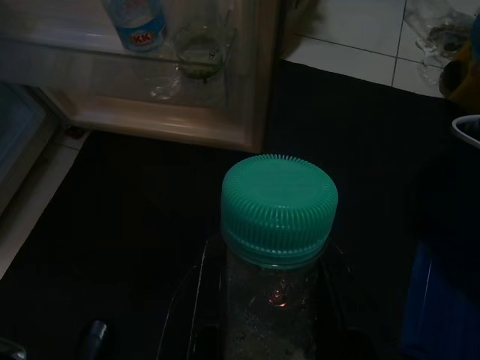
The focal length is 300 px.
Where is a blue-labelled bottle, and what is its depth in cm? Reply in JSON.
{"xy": [135, 22], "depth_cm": 31.9}
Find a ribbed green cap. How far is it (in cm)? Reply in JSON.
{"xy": [280, 208], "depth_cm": 6.5}
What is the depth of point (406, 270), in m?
0.689
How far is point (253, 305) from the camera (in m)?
0.076
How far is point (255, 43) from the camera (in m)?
0.380
